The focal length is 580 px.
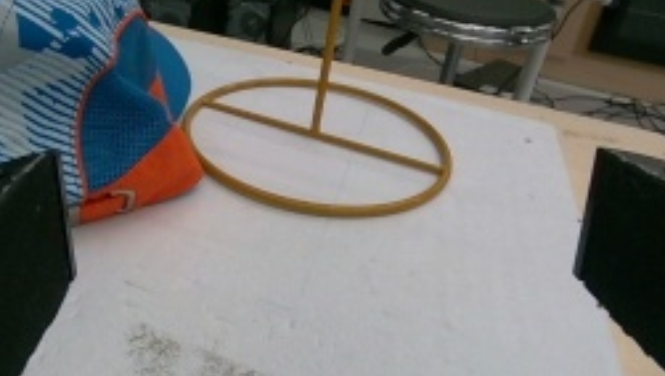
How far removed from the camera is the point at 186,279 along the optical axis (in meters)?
0.228

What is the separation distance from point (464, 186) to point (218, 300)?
16.3 centimetres

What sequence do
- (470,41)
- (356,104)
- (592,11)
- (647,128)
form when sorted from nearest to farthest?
(356,104)
(470,41)
(647,128)
(592,11)

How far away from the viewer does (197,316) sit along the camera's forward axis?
0.212m

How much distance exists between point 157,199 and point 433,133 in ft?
0.599

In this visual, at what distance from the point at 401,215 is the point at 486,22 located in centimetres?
78.7

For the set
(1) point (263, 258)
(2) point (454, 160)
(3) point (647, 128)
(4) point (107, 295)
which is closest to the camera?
(4) point (107, 295)

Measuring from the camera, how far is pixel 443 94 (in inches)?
17.65

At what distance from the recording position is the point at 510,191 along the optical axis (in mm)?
330

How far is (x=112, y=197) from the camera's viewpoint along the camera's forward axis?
23.8cm

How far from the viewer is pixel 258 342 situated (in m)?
0.208

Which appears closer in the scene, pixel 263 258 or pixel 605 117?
pixel 263 258

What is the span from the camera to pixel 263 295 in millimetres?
228

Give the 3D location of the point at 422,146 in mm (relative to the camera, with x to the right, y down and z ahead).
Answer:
(54, -25, 360)

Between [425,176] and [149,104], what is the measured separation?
161mm

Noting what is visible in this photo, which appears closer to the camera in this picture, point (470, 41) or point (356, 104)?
point (356, 104)

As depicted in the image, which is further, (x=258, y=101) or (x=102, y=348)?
(x=258, y=101)

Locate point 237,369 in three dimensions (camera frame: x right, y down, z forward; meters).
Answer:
(-0.033, 0.061, 0.197)

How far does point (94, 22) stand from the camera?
8.38 inches

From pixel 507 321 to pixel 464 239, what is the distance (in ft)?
0.170

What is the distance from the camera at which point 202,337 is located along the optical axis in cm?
20.5

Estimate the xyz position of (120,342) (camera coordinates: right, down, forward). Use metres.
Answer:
(-0.074, 0.054, 0.195)

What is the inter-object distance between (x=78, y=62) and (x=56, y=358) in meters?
0.109
